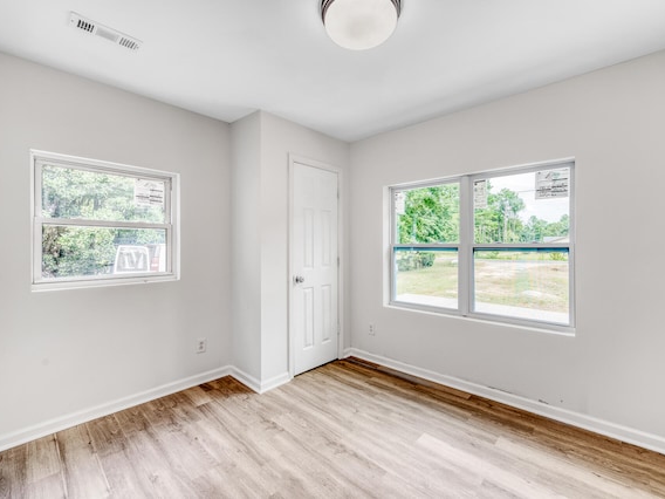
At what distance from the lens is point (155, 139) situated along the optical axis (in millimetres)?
2708

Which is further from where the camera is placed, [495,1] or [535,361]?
[535,361]

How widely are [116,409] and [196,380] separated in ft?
2.04

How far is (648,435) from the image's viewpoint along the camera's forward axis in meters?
1.97

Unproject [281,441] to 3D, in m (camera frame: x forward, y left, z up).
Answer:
(2.13, 0.34, -1.29)

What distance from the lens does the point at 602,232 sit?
2.13m

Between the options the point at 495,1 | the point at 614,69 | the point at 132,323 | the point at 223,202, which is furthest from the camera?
the point at 223,202

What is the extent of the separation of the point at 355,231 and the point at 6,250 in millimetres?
2852

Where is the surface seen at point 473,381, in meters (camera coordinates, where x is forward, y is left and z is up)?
(2.73, -1.24, -1.15)

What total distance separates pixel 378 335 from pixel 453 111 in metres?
2.36

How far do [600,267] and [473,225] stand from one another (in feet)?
3.23

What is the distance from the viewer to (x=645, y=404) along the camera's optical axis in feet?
6.50

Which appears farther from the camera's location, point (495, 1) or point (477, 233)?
point (477, 233)

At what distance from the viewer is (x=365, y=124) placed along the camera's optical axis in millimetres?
3172

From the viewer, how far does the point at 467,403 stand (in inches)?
101

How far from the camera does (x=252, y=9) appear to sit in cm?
163

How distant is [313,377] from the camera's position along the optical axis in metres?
3.10

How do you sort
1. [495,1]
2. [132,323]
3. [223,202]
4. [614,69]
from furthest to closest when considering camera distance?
1. [223,202]
2. [132,323]
3. [614,69]
4. [495,1]

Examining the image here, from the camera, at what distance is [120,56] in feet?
6.83

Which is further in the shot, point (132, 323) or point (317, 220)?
point (317, 220)

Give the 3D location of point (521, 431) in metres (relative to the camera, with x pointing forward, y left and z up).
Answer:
(2.16, -1.32, -1.27)

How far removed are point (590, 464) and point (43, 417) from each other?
352cm

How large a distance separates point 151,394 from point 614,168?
12.8 ft
